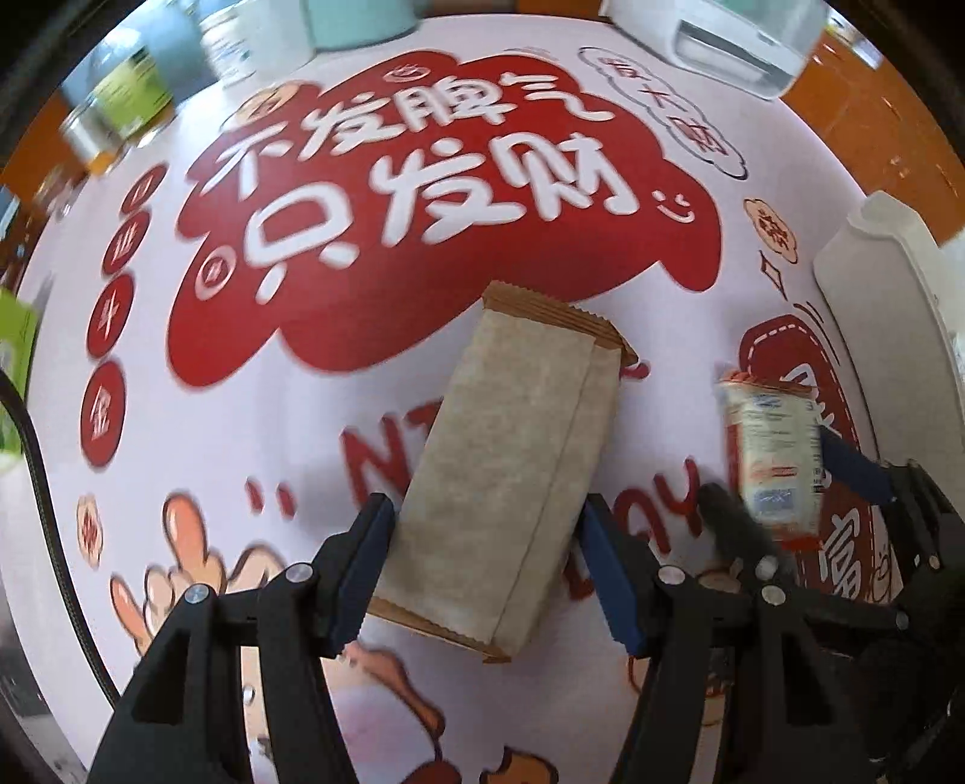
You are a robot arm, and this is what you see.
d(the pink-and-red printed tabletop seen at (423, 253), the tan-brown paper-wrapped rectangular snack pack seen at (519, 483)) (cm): 10
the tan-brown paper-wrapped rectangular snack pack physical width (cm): 5
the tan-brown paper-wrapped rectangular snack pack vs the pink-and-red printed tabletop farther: pink-and-red printed tabletop
